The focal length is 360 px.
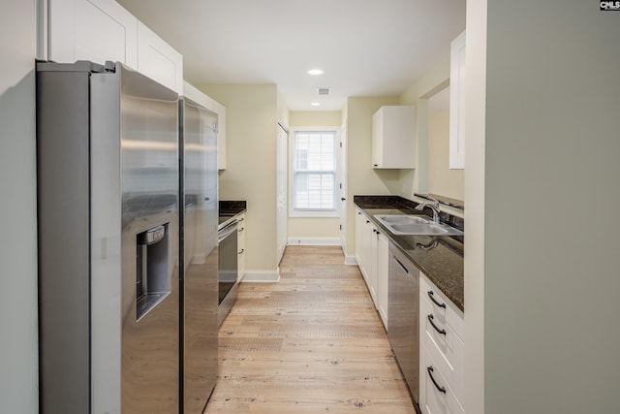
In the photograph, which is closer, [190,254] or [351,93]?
[190,254]

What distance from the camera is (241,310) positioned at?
369 cm

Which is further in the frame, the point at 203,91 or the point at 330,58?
the point at 203,91

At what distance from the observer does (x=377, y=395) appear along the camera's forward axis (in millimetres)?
2273

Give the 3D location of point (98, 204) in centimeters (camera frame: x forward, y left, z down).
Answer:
(114, 67, -1)

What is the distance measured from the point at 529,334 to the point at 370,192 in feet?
14.1

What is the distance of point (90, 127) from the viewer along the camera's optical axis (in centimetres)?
113

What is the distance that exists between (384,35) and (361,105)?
8.07 ft

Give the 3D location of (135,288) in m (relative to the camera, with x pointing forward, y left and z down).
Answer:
(1.25, 0.60, 0.28)

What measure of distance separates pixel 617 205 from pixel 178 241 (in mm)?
1653

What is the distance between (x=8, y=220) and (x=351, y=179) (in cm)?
462

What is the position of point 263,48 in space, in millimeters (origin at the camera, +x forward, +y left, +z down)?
(3236, 409, -1404)

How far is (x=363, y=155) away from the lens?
539 cm

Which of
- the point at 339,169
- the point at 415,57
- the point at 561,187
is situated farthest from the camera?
the point at 339,169

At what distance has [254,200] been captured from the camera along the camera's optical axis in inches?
181

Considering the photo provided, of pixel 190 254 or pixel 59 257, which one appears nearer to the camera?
pixel 59 257

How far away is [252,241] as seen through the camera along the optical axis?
4.62 m

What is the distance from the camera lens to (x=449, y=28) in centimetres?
276

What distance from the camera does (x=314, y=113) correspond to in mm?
6734

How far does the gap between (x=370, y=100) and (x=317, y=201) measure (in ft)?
7.51

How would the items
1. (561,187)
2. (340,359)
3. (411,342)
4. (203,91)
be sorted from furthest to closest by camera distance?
(203,91), (340,359), (411,342), (561,187)

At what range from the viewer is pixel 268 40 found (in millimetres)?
3016

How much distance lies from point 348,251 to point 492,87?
14.8ft
